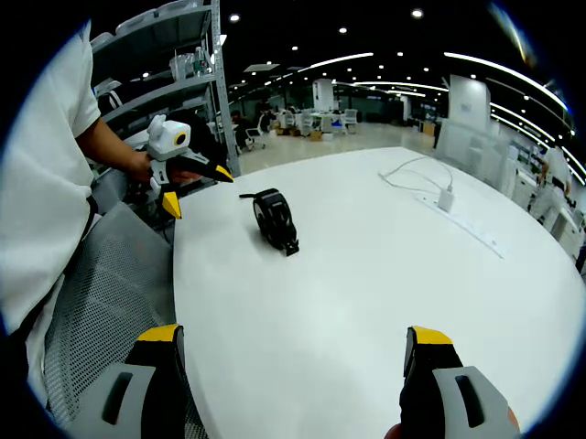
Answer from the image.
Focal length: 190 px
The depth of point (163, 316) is 9.2 inches.
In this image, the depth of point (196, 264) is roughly 11.7 inches.
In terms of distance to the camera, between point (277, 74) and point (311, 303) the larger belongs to point (277, 74).
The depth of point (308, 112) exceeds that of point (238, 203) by 118.9 inches.
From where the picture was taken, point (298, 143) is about 135.8 inches away.
